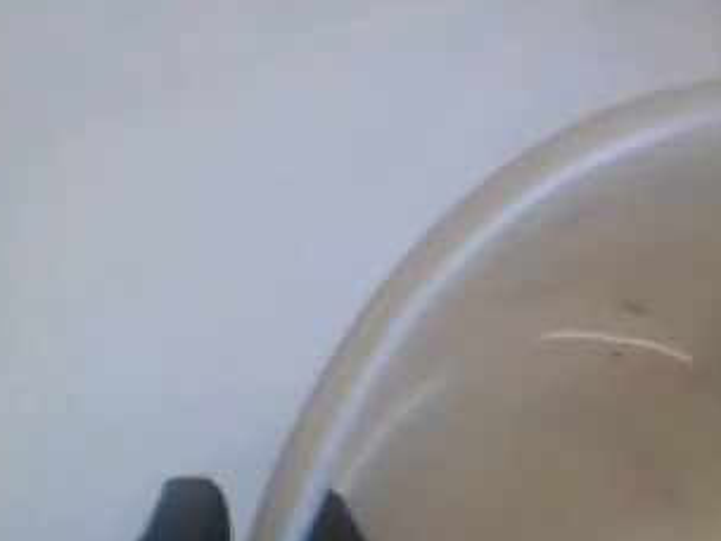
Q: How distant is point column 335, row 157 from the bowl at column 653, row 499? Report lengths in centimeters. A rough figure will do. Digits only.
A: 10
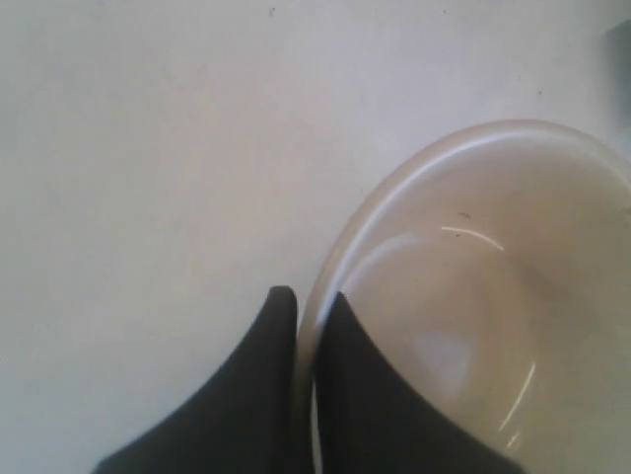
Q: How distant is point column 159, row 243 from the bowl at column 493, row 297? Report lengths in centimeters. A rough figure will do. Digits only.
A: 11
